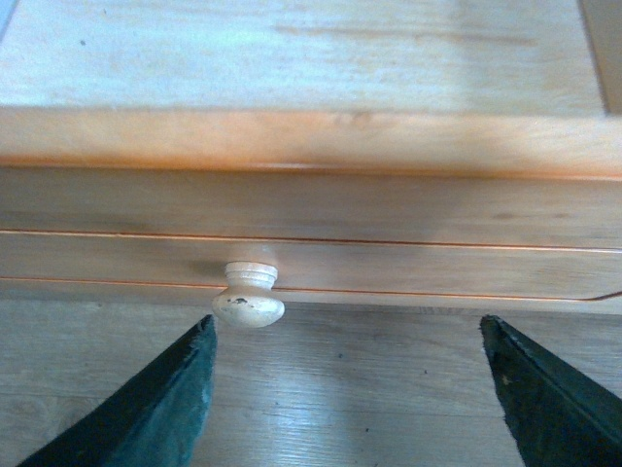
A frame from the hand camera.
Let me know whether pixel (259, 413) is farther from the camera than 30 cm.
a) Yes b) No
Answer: a)
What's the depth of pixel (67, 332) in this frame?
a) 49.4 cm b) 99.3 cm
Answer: a)
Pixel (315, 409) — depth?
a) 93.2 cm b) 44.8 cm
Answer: b)
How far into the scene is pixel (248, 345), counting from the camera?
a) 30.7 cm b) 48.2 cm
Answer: b)
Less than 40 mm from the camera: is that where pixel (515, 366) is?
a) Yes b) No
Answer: b)
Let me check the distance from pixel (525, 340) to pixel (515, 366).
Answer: 0.7 cm
